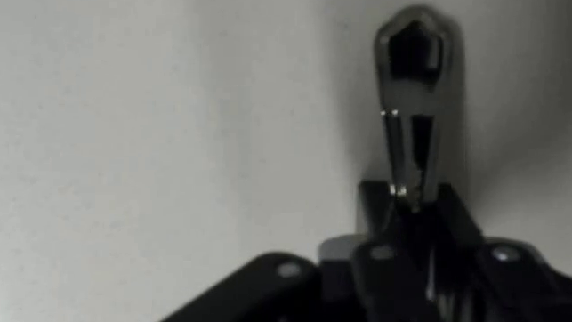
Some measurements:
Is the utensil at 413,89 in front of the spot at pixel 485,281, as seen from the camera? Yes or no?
no

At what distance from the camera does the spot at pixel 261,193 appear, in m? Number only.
0.172

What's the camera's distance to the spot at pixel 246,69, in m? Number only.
0.162

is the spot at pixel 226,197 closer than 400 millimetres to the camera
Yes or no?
yes

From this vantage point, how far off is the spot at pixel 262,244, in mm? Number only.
176

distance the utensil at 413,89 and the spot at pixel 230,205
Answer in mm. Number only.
56

